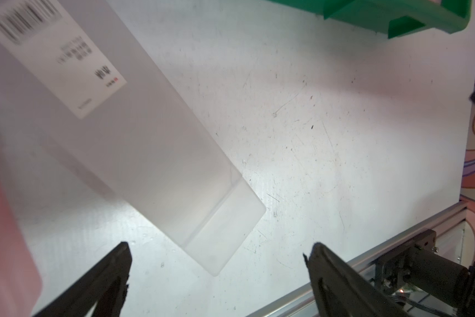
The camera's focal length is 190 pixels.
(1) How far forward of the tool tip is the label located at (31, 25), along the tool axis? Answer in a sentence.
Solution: Along the gripper's pointing direction, the label lies ahead of the fingertips by 2.6 inches.
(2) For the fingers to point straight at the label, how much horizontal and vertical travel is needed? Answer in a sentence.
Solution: For the TCP to aim directly at the label, the required in-plane correction is 4.3 inches left and 3.9 inches up.
